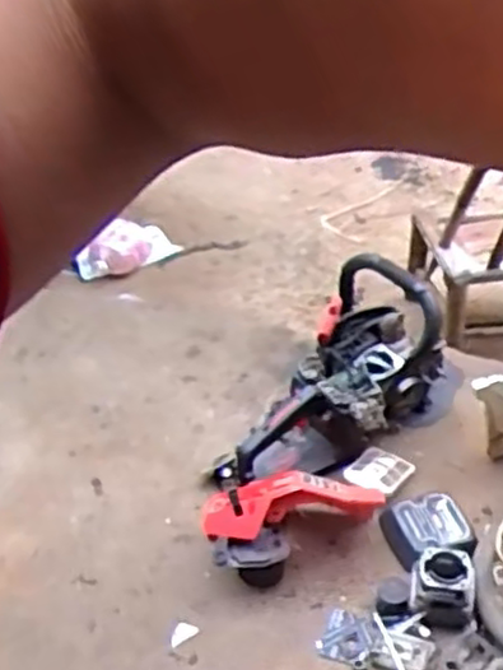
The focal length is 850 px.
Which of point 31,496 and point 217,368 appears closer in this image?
point 31,496

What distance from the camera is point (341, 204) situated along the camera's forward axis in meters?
2.224

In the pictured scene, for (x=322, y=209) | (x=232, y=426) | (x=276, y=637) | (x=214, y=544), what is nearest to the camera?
(x=276, y=637)

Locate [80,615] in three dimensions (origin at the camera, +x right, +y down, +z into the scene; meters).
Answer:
(-0.228, 0.375, 1.132)

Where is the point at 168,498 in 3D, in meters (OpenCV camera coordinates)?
(-0.126, 0.249, 1.293)

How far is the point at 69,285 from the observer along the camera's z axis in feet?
6.281

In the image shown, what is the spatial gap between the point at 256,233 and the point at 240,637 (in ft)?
4.041

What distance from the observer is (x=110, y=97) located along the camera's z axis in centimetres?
25.7

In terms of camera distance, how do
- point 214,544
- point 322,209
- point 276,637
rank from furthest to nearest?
point 322,209
point 214,544
point 276,637

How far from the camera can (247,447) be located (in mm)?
1272

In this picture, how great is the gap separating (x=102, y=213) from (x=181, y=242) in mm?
1931

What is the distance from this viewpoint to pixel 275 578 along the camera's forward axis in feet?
3.705

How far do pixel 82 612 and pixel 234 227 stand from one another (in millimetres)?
1215

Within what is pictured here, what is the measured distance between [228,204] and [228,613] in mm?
1399

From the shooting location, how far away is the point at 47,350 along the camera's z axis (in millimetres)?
1594

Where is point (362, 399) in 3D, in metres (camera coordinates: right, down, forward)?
(0.165, 0.096, 1.264)

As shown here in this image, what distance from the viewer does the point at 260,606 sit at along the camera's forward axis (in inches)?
44.25

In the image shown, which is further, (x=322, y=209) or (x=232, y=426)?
(x=322, y=209)

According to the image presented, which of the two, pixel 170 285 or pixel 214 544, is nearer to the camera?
pixel 214 544

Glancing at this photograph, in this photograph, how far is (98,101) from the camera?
0.255 metres

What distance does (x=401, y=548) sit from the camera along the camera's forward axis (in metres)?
1.155

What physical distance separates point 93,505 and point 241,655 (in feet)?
1.170

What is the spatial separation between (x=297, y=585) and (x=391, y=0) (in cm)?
103.3
